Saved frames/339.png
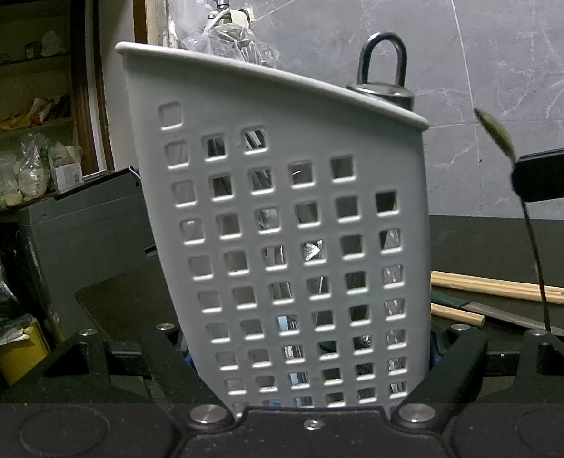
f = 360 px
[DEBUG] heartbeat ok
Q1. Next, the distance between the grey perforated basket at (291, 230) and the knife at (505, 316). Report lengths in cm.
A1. 20.8 cm

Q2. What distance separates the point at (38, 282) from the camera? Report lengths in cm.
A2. 99.5 cm

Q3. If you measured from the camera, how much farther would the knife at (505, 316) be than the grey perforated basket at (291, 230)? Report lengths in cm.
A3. 12.3 cm

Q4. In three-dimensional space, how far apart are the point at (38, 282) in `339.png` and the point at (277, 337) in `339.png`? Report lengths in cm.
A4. 123.6 cm

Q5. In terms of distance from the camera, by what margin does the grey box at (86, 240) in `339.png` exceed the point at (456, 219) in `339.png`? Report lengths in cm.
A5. 49.9 cm

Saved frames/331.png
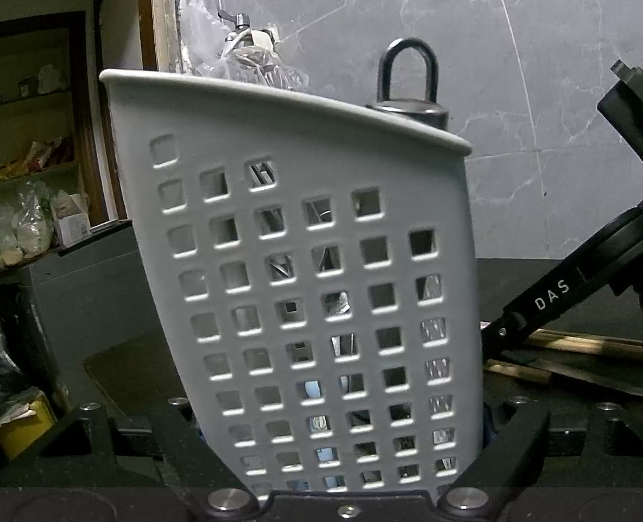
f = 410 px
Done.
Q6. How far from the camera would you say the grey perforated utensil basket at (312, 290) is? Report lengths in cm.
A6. 8.4 cm

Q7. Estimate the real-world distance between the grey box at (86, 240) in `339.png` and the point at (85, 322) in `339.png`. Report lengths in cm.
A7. 26.1 cm

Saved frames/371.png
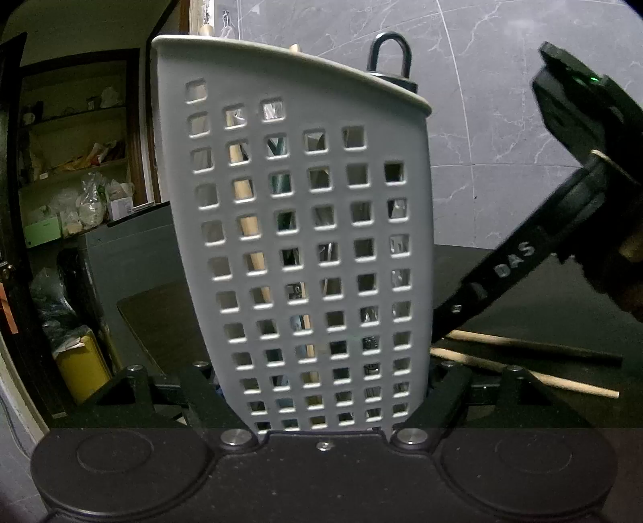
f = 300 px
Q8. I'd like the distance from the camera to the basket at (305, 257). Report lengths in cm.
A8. 8.2 cm

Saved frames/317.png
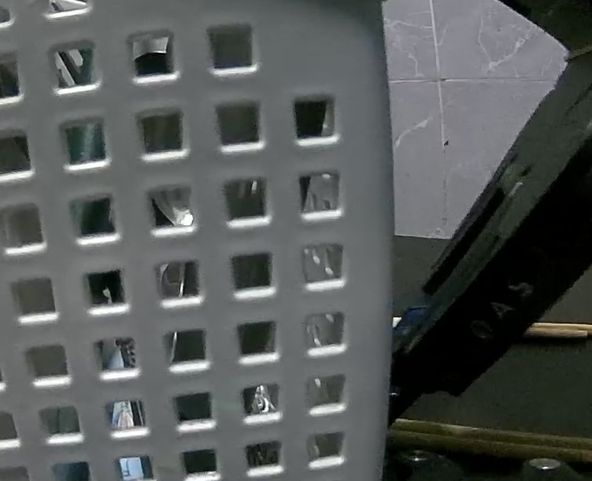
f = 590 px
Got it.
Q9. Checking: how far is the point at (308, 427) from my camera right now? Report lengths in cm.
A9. 8.7 cm

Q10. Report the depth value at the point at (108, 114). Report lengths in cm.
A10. 7.0 cm

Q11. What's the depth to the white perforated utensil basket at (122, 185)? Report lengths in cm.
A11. 7.3 cm

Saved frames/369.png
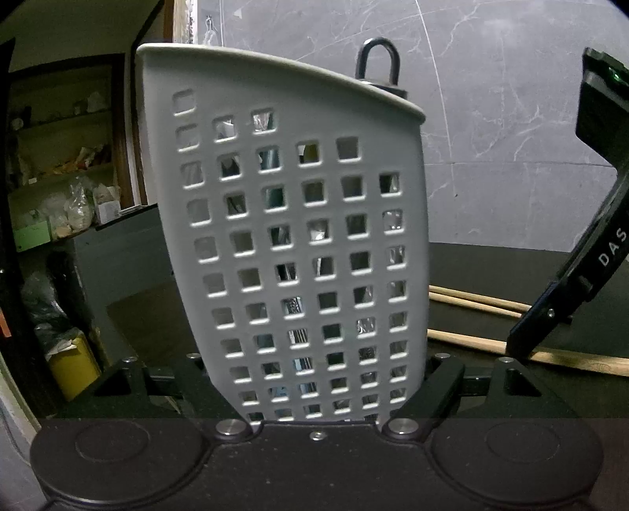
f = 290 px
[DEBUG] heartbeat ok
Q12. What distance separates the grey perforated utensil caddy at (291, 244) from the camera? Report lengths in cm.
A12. 7.8 cm

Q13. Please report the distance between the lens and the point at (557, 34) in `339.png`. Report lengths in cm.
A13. 31.1 cm

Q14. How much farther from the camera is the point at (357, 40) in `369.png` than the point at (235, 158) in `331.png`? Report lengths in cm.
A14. 37.5 cm

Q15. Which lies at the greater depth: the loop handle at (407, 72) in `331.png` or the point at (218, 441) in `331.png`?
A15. The loop handle at (407, 72) in `331.png`

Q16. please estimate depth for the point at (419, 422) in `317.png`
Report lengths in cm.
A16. 22.6 cm

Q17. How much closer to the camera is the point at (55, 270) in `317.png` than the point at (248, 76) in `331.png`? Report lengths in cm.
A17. 49.4 cm

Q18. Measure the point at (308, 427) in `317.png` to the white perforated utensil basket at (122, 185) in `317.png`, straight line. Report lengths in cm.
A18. 4.6 cm

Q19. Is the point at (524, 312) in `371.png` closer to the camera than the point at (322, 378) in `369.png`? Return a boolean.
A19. False

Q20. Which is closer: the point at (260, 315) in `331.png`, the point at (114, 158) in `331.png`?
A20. The point at (260, 315) in `331.png`

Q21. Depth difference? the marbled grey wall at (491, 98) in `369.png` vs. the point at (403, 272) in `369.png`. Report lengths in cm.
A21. 27.1 cm

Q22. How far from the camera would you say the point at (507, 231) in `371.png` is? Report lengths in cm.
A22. 43.0 cm

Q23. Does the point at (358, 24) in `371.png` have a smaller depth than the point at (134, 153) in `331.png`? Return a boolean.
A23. False

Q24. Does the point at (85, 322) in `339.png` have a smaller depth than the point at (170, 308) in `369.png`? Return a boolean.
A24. False

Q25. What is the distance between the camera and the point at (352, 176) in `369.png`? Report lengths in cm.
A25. 7.1 cm

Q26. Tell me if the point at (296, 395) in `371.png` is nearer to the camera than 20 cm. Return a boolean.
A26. True

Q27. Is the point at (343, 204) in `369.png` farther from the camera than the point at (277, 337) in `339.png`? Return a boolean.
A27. False

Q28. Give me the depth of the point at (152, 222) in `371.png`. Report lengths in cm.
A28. 96.9 cm

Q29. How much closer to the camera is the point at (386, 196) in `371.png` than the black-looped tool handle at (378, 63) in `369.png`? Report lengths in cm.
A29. 37.3 cm

